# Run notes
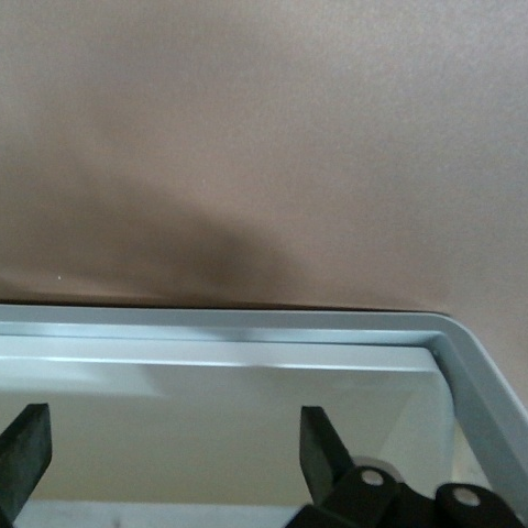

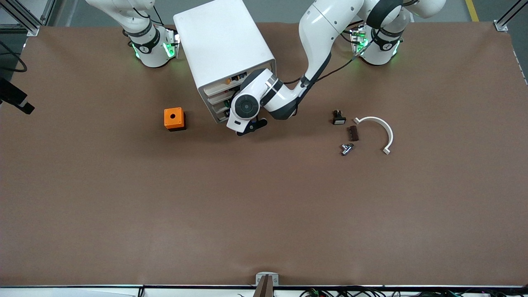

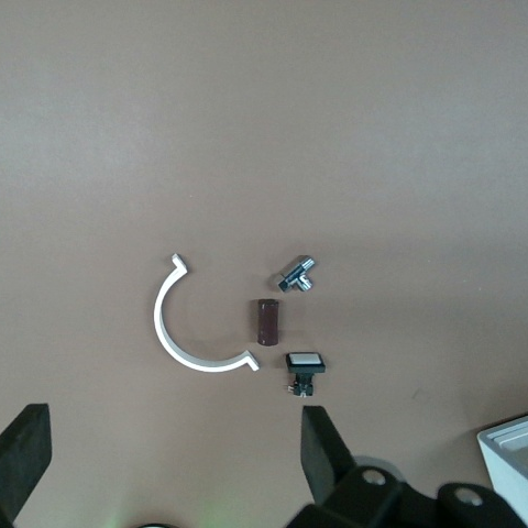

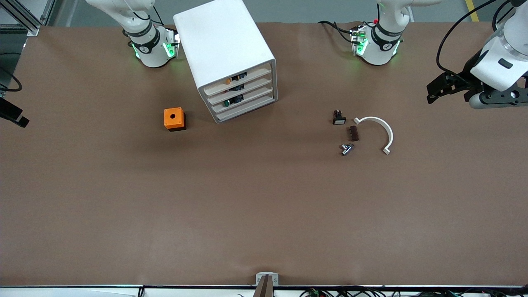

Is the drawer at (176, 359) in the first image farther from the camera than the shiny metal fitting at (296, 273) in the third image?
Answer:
no
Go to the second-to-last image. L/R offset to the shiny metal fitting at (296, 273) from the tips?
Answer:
13.7cm right
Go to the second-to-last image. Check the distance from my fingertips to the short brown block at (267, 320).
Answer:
about 43.7cm
